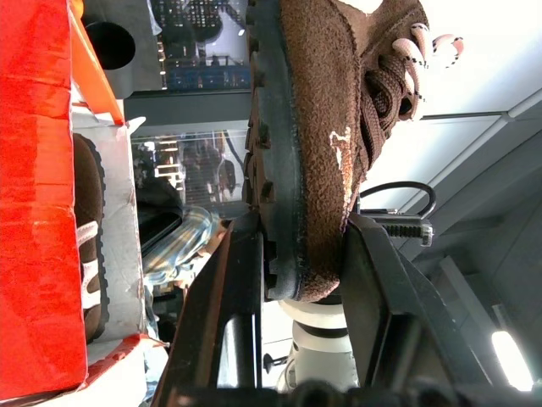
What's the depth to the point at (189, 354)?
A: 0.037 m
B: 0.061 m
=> B
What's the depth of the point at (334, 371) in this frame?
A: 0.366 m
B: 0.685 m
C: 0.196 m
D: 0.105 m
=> C
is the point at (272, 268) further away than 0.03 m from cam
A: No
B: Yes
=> B
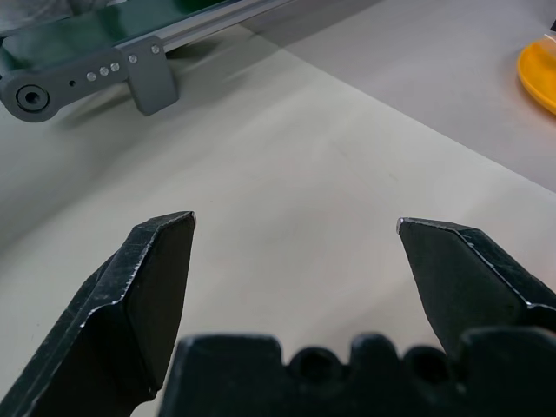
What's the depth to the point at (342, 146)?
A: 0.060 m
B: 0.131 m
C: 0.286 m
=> C
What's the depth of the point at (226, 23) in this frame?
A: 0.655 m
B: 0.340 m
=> B
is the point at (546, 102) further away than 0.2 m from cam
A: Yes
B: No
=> A
